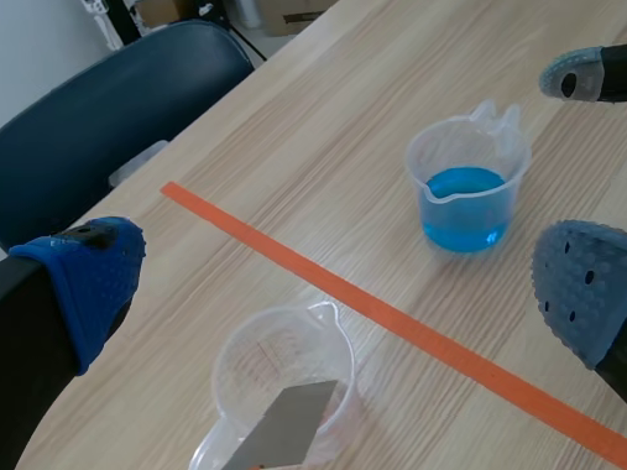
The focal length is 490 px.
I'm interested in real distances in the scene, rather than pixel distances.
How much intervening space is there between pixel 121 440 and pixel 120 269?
0.338 m

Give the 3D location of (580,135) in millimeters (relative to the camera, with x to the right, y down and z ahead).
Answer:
(264, -98, 491)

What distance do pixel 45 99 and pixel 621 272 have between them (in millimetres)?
708

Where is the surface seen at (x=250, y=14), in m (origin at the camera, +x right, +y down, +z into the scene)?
(-0.290, -1.014, 2.235)

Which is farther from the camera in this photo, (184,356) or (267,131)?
(267,131)

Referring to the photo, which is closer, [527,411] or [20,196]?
[527,411]

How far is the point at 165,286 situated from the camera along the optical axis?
47.8cm

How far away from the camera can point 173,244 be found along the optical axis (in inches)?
20.21

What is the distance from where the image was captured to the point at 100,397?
41.2 centimetres

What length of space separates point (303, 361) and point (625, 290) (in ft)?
0.994

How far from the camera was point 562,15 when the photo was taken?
62.6 cm

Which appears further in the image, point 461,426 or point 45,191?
point 45,191

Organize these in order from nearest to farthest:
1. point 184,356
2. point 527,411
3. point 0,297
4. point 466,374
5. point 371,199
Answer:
point 0,297 < point 527,411 < point 466,374 < point 184,356 < point 371,199

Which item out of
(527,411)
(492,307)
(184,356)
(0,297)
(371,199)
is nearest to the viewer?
(0,297)

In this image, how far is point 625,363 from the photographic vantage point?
3.46 inches

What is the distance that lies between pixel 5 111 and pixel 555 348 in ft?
4.802

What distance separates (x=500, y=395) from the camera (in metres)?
0.347

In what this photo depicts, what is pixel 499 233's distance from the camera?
1.353 ft

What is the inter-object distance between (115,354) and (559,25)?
0.635 meters

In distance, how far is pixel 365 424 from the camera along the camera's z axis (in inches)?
13.91

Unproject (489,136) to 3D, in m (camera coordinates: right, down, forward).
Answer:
(0.147, -0.082, 0.416)

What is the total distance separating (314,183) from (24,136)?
39.5 centimetres

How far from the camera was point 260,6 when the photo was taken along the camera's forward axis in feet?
7.123
